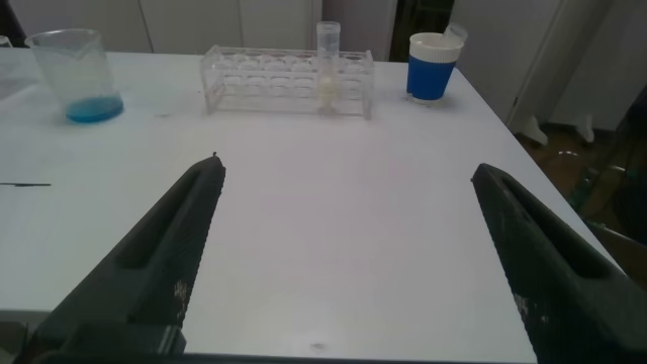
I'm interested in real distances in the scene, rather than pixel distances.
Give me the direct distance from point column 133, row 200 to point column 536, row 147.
1.895 m

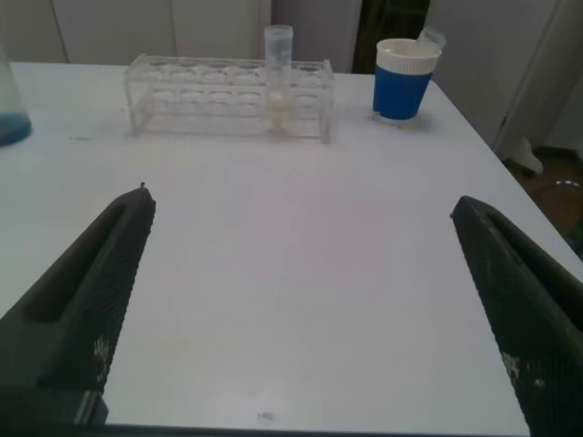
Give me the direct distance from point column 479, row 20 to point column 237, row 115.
1.310 m

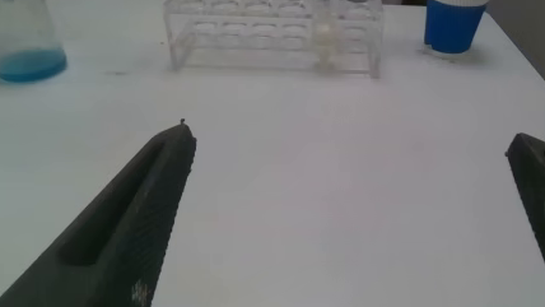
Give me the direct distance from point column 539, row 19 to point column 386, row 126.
1.409 m

